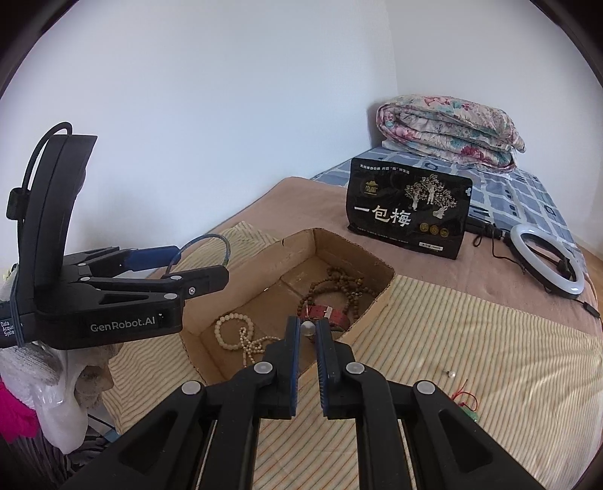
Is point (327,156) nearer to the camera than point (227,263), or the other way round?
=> point (227,263)
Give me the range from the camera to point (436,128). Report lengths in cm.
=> 80.8
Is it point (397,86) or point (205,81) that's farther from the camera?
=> point (397,86)
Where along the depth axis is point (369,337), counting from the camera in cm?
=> 28.3
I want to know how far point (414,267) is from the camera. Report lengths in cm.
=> 37.2
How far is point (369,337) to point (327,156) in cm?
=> 74.2
